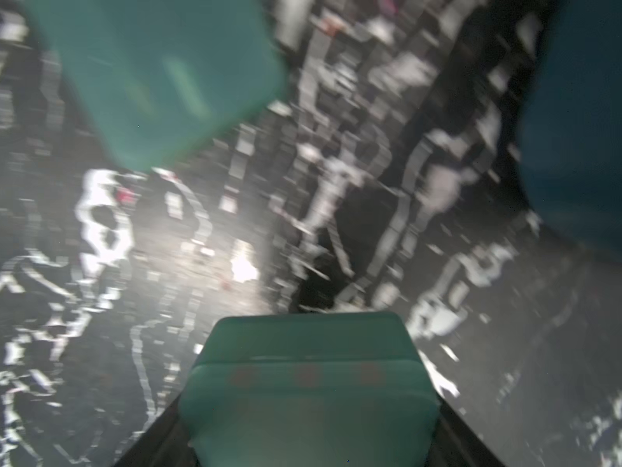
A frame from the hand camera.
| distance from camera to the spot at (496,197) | 12 cm |
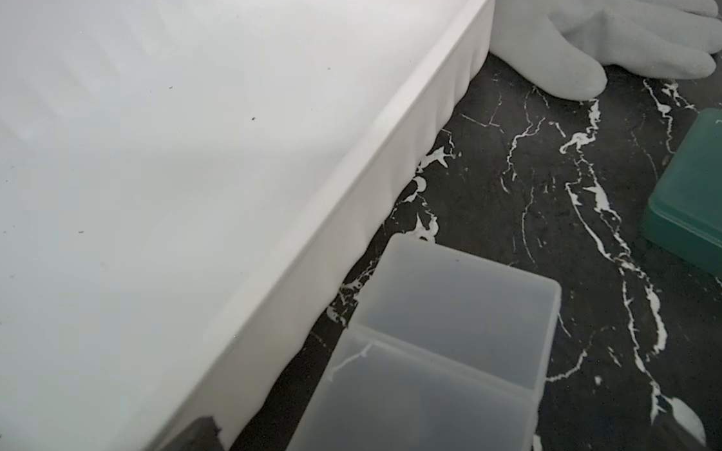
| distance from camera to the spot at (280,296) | 14 cm |
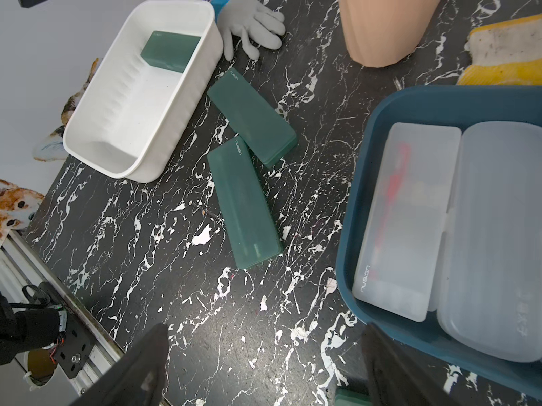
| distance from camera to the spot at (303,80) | 40 cm |
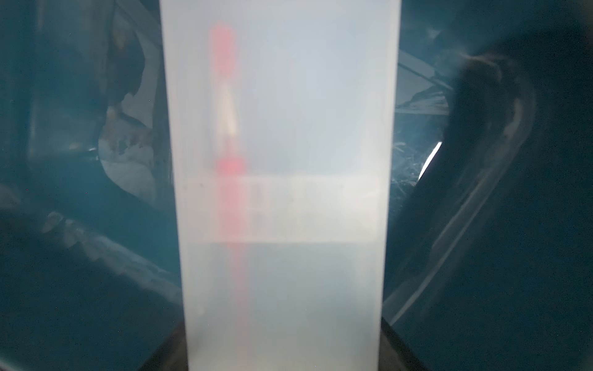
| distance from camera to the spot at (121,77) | 14 cm |
